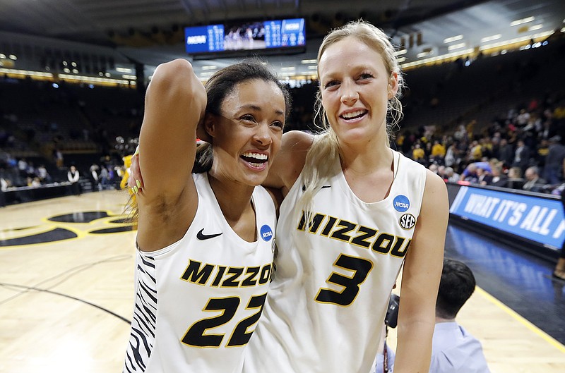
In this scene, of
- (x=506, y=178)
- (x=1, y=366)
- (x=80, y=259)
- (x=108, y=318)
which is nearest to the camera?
(x=1, y=366)

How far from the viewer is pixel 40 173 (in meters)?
13.7

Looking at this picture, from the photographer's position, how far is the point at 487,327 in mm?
3098

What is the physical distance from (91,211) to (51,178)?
23.5 feet

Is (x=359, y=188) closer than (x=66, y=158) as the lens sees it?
Yes

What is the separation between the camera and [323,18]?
12.9 metres

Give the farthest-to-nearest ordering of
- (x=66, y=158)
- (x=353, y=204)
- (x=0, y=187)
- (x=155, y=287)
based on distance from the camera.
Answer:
(x=66, y=158)
(x=0, y=187)
(x=353, y=204)
(x=155, y=287)

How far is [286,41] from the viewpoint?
998cm

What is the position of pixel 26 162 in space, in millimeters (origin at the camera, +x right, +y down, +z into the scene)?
(-10927, -1025, 15828)

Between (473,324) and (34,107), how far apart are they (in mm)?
22151

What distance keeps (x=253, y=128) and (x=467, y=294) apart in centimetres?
145

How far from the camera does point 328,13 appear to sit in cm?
1261

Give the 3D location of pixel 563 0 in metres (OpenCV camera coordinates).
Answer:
(9.17, -6.09, 12.12)

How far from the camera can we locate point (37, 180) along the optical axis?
41.4 ft

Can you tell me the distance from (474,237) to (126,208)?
18.8 feet

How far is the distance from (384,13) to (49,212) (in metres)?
12.1

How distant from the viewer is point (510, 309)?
3.38 metres

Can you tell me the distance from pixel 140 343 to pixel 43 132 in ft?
68.3

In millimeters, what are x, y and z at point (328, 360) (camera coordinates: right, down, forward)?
(147, 554, 1179)

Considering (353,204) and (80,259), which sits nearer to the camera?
(353,204)

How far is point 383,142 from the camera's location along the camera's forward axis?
1.31 metres

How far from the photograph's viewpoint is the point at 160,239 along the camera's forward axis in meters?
0.96

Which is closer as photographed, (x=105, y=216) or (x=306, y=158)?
(x=306, y=158)
